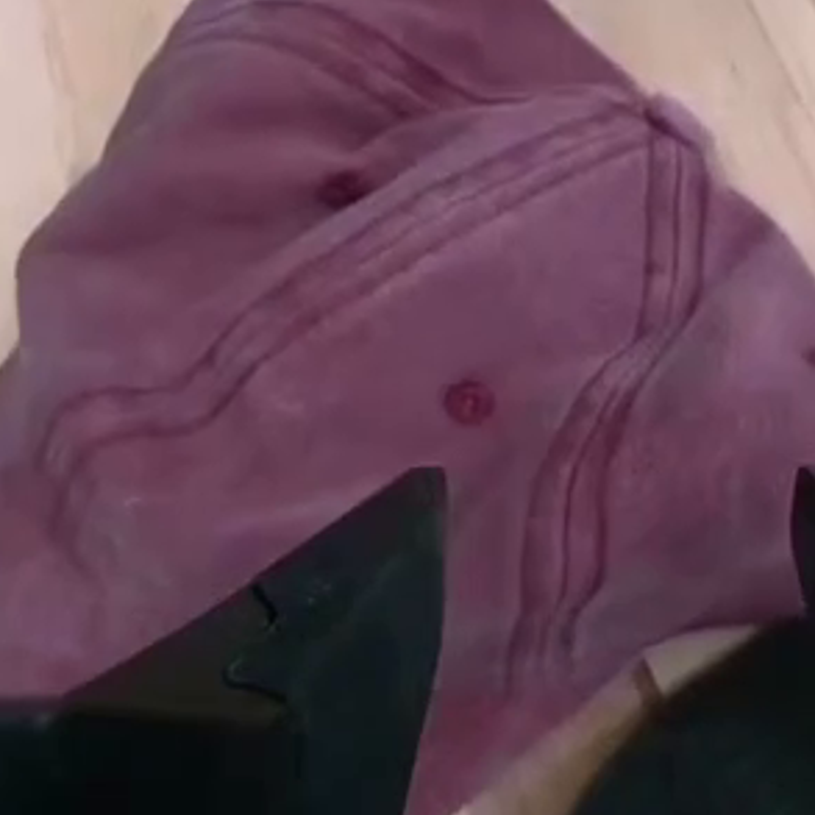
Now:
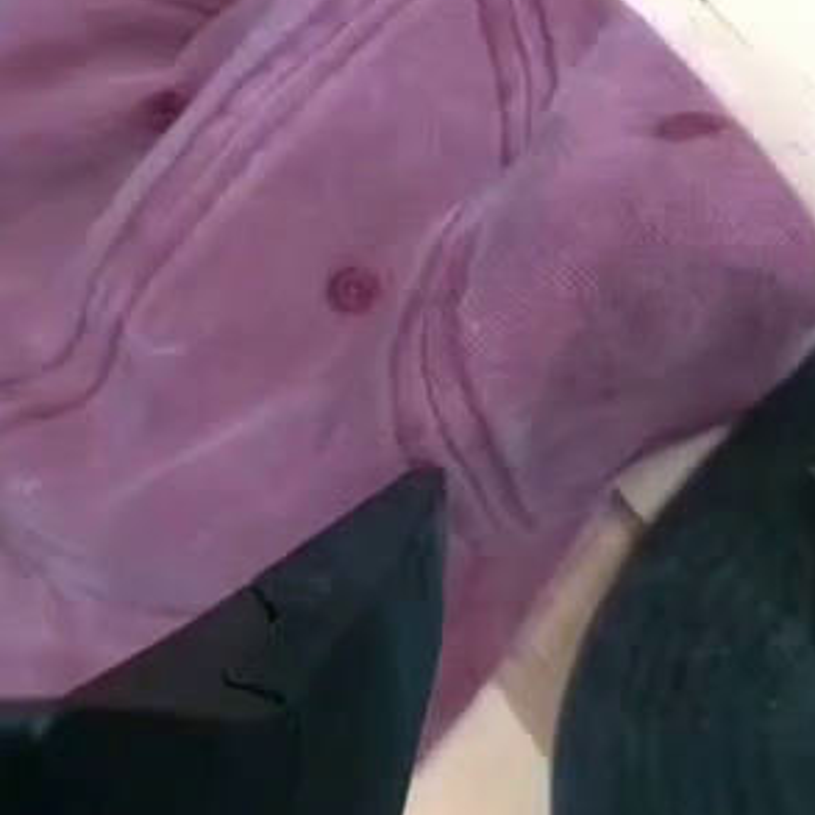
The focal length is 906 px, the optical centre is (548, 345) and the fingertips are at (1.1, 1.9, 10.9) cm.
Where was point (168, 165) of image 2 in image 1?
[341, 241]
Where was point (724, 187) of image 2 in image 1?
out of view
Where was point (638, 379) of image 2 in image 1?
[727, 566]
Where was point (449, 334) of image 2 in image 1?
[598, 482]
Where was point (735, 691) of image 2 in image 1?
out of view
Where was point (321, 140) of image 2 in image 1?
[483, 262]
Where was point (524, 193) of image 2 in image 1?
[683, 374]
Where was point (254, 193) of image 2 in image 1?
[409, 290]
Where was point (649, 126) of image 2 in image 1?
[802, 349]
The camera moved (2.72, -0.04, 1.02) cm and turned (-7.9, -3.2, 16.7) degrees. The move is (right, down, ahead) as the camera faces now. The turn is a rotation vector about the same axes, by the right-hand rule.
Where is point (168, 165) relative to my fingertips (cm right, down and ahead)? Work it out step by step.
Same point in image 1: (341, 241)
Lens distortion: small
With the camera's turn undone = (341, 241) rotated by (7.9, 3.2, -16.7) degrees = (350, 173)
Parallax in x = 350 - 168 = 182 px
Pixels from centre = 350 - 548 = -198 px
Depth = (focal length * move right - pixels from centre * move ahead) / parallax = (906 * 2.72 - (-198) * 1.02) / 182 = (2464.32 - (-201.96)) / 182 = 2666.28 / 182 = 14.6 cm
Right of the camera = (x - centre x) * depth / focal length = (168 - 548) * 14.6 / 906 = -6.1 cm
Down from the camera = (y - centre y) * depth / focal length = (165 - 345) * 14.6 / 906 = -2.9 cm
From the fingertips = (right, down, depth) - fingertips = (-6.1, -2.9, 14.6) - (1.1, 1.9, 10.9) = (-7.2, -4.8, 3.7) cm
Between the fingers? no
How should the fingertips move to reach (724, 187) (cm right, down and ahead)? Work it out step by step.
Same point in image 1: out of view, so can't triangulate
Estimated depth: about 10.7 cm
Right of the camera = (x - centre x) * depth / focal length = (724 - 548) * 10.7 / 906 = 2.1 cm
Down from the camera = (y - centre y) * depth / focal length = (187 - 345) * 10.7 / 906 = -1.9 cm
From the fingertips = (right, down, depth) - fingertips = (2.1, -1.9, 10.7) - (1.1, 1.9, 10.9) = (1.0, -3.8, -0.2) cm
Between the fingers? no
